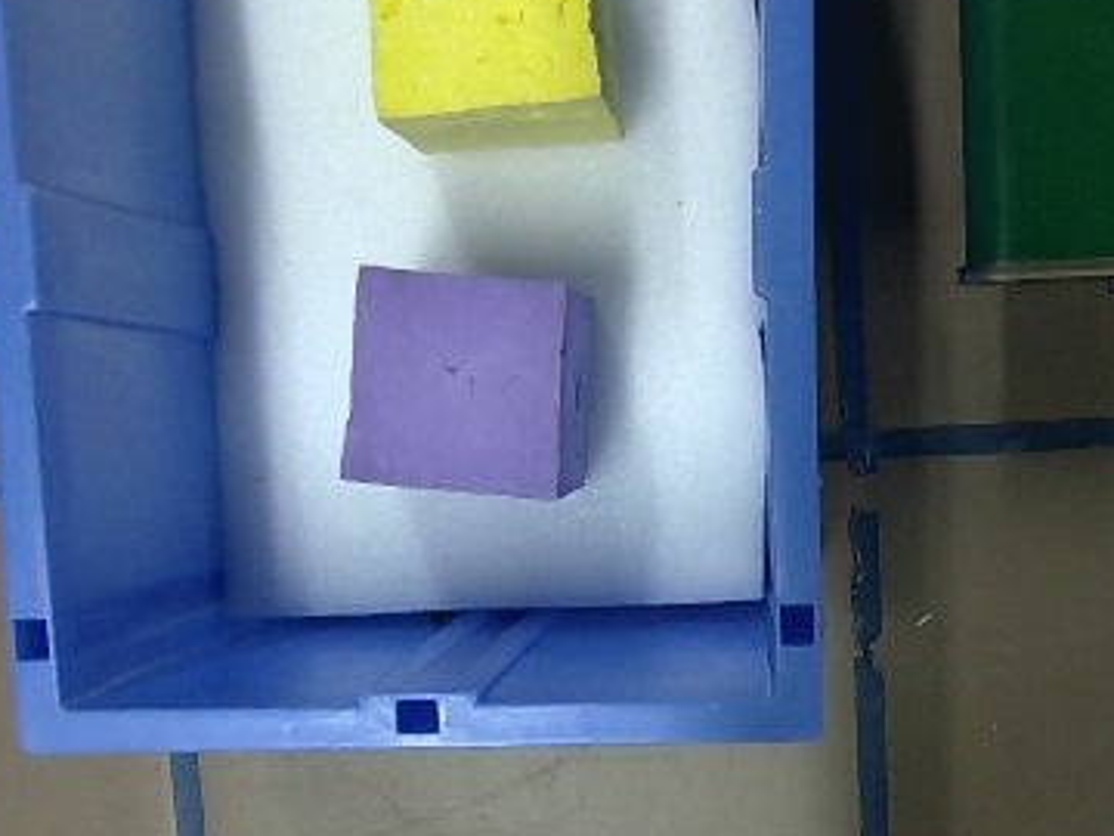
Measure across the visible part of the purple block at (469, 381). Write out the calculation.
Physical size: about 6.1 cm
Opposite edges: (462, 494), (477, 275)
Apparent size = sqrt((477 - 462)^2 + (494 - 275)^2) = 220 px
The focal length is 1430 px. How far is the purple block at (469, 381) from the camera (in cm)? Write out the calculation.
Distance = focal length * physical size / apparent size = 1430 * 6.1 / 220 = 39.6 cm
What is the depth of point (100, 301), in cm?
37.9
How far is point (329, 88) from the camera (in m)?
0.440
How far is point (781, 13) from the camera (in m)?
0.336
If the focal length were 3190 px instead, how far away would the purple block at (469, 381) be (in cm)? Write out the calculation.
Distance = focal length * physical size / apparent size = 3190 * 6.1 / 220 = 88.5 cm
